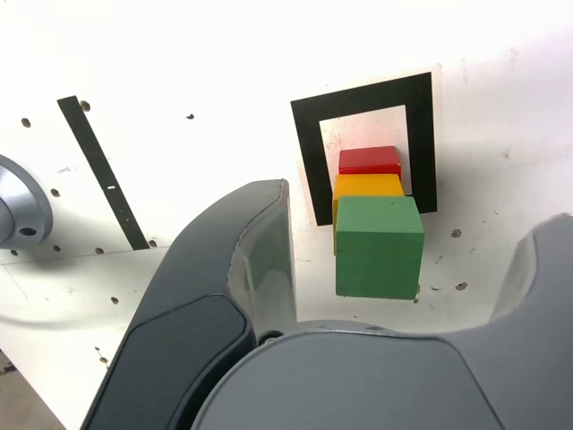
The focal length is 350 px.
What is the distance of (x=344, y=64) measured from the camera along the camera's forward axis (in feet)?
0.784

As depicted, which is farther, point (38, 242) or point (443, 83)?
point (38, 242)

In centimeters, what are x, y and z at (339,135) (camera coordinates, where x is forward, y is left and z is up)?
(26.3, -4.2, 6.0)

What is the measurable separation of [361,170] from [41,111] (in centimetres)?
27.1

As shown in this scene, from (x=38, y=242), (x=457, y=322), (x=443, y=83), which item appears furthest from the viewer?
(x=38, y=242)

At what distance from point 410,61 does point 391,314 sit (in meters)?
0.226

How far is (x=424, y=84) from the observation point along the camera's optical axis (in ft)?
0.776

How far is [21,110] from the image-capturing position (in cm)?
29.7

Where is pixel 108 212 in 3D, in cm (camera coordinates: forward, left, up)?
(33.4, 16.8, 0.3)

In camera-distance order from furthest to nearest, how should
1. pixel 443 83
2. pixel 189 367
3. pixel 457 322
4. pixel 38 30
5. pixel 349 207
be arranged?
pixel 457 322 > pixel 38 30 > pixel 443 83 > pixel 349 207 > pixel 189 367

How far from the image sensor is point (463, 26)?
0.217 m

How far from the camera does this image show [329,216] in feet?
0.974

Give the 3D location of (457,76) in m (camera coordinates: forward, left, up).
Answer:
(0.231, -0.116, 0.093)

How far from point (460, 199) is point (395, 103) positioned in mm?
93

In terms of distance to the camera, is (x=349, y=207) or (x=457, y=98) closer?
(x=349, y=207)

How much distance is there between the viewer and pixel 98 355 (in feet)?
1.475

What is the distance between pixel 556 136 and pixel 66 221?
425 mm

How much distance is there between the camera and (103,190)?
0.322 m

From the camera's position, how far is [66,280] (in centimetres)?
39.1

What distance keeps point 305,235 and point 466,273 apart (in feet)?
0.472

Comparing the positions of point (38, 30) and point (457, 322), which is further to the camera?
point (457, 322)

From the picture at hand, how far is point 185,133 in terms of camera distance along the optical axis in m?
0.282

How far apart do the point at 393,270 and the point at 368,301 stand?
174mm
